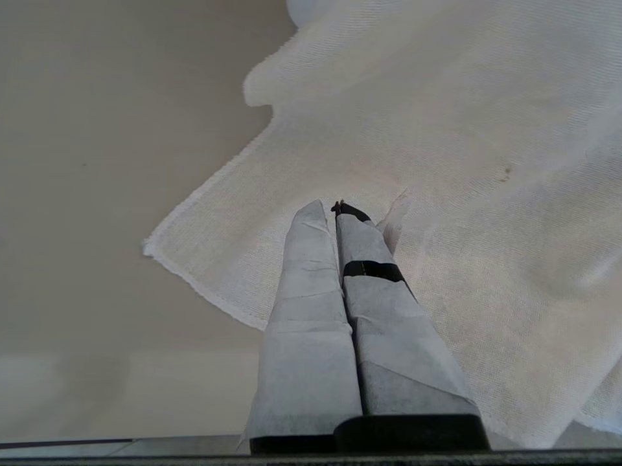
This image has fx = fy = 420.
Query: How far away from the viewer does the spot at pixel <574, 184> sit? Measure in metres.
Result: about 0.181 m
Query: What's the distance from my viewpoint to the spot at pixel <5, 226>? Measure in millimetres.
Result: about 221 mm
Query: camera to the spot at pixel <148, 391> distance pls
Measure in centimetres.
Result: about 21.4 cm
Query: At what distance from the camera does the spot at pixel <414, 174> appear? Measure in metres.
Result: about 0.201 m
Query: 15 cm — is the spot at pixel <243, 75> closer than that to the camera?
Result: no
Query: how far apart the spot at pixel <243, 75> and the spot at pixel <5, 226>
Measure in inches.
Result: about 6.0 in
